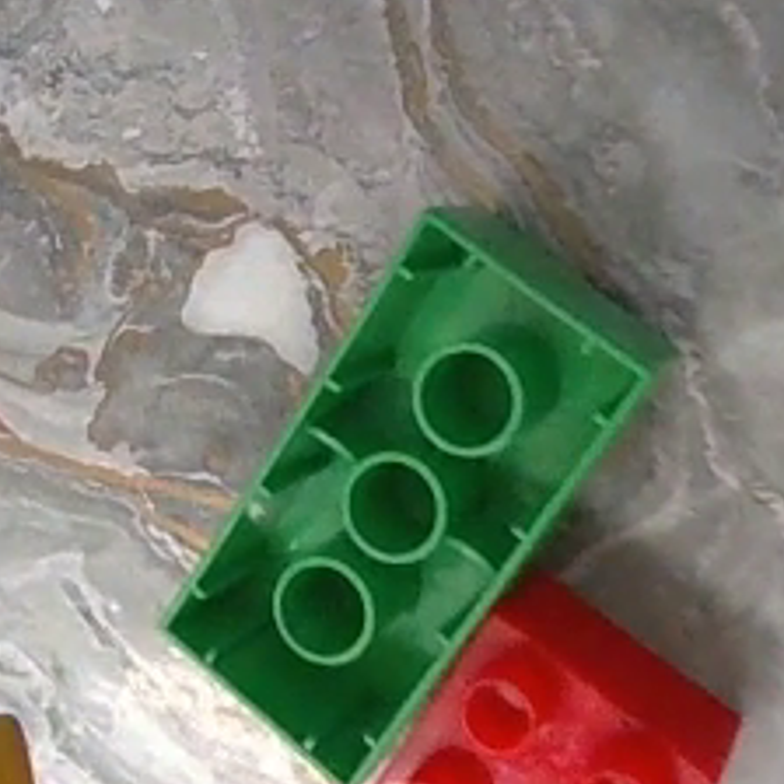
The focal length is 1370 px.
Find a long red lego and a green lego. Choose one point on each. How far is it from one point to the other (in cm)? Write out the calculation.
Long red lego: at (565, 754), depth: about 15.5 cm
Green lego: at (488, 376), depth: about 16.1 cm
Gap in the image plane: about 4.3 cm
Depth gap = 16.1 - 15.5 = 0.6 cm
Total distance = sqrt(gap in the image plane^2 + depth gap^2) = sqrt(4.3^2 + 0.6^2) = 4.3 cm
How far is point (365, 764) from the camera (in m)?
0.16
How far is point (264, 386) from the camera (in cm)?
18.9
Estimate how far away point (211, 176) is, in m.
0.19
